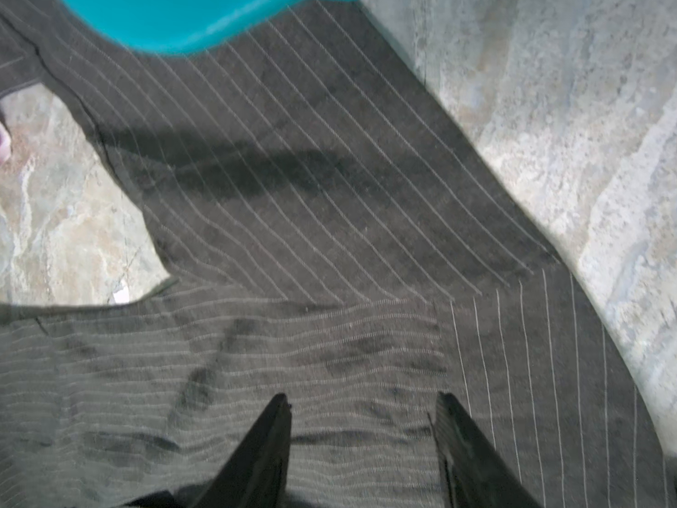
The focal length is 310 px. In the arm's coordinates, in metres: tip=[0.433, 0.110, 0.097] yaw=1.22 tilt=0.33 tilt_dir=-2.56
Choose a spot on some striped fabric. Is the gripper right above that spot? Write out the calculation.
Striped fabric: at (374, 285)
Spot straight below the gripper: (393, 284)
Gap right in the image: about -0.011 m
Gap up in the image: about -0.002 m
Image right, in the arm's axes = (cos(yaw), sin(yaw)) = (cos(1.22), sin(1.22)) = (0.344, 0.939)
Image up, in the arm's axes = (-sin(yaw), cos(yaw)) = (-0.939, 0.344)
Move = gap right * image right + gap up * image up = -0.011 * (0.344, 0.939) + (-0.002) * (-0.939, 0.344) = (-0.002, -0.011) m
Target = tip + move = (0.433, 0.110) + (-0.002, -0.011) = (0.431, 0.099) m
Length of the move = sqrt((-0.002)^2 + (-0.011)^2) = 0.011 m
Lined up (within 0.02 m)? 0.011 < 0.02, so yes
